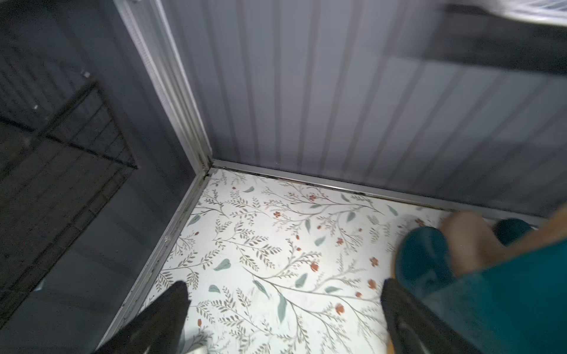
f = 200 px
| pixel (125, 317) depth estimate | 33.4 cm |
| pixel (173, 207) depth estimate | 48.2 cm |
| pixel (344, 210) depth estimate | 44.6 cm |
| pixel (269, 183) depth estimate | 48.9 cm |
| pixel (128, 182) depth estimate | 34.8 cm |
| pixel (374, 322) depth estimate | 32.3 cm |
